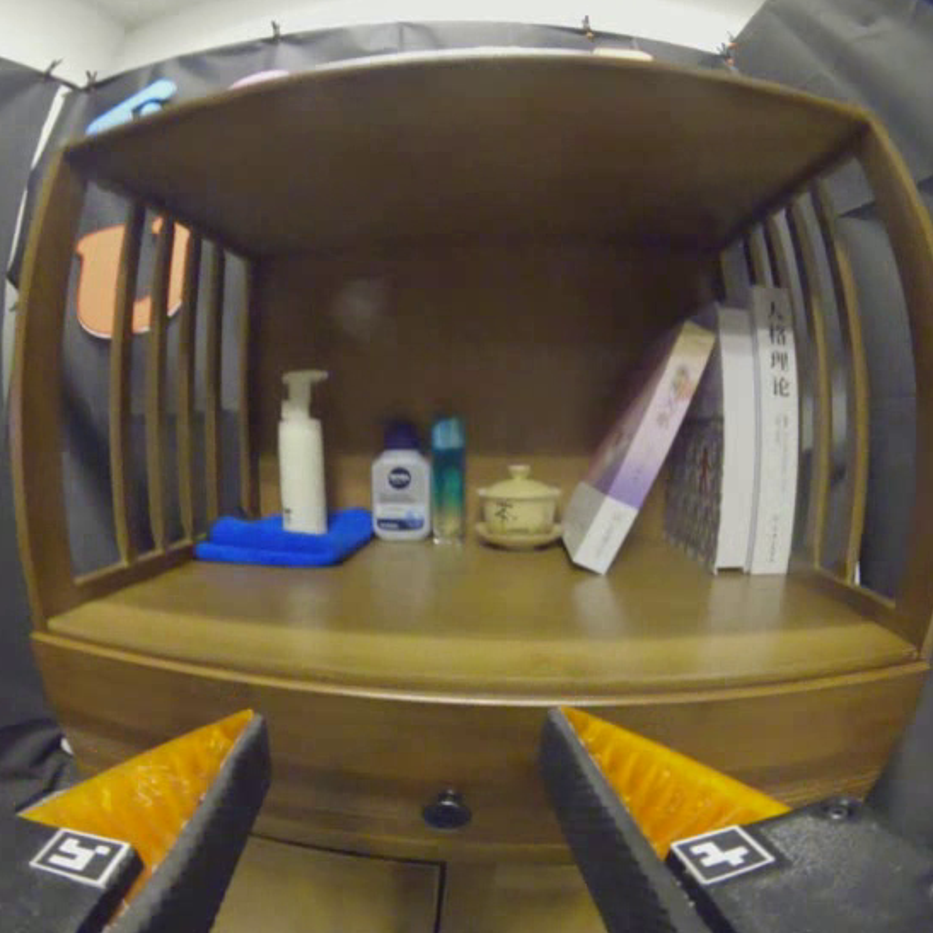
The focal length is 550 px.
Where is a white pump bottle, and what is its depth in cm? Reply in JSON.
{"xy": [302, 454], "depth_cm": 53.6}
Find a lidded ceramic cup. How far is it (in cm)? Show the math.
Position in the image: (519, 504)
Edges: (475, 505), (561, 509)
Size in the image = √((561 − 475)² + (509 − 505)²) = 86 px
True size ≈ 8.1 cm
Distance from the camera = focal length × true size / size in the image = 550 × 8.1 / 86 = 51.8 cm
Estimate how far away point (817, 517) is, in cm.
33.5
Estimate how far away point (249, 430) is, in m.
0.604
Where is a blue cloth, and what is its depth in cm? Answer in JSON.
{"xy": [283, 541], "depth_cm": 47.5}
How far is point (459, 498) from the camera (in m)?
0.562
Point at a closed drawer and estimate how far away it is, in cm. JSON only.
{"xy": [398, 782], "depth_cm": 24.6}
